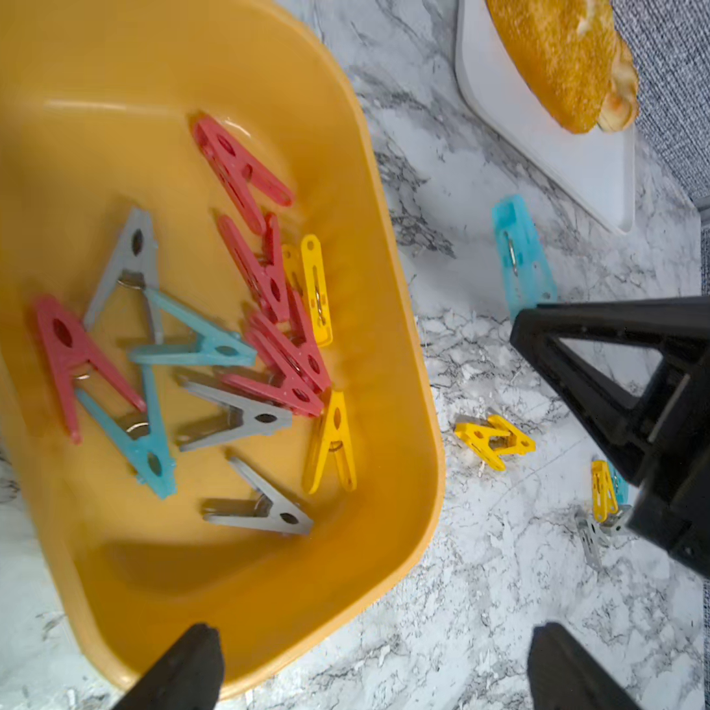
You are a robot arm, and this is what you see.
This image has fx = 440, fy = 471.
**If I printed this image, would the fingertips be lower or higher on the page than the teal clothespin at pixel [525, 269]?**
Lower

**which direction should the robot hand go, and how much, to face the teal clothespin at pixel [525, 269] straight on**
7.0cm right and 4.9cm up

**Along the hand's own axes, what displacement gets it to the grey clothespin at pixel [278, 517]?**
4.3cm left, 6.2cm down and 10.7cm forward

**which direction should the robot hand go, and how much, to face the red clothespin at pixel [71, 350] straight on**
11.5cm left and 2.6cm up

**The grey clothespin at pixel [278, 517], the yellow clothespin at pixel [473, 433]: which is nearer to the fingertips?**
The grey clothespin

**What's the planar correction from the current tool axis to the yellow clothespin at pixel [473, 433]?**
7.9cm right and 7.7cm down

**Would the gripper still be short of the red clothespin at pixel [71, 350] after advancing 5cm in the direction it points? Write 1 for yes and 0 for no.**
1

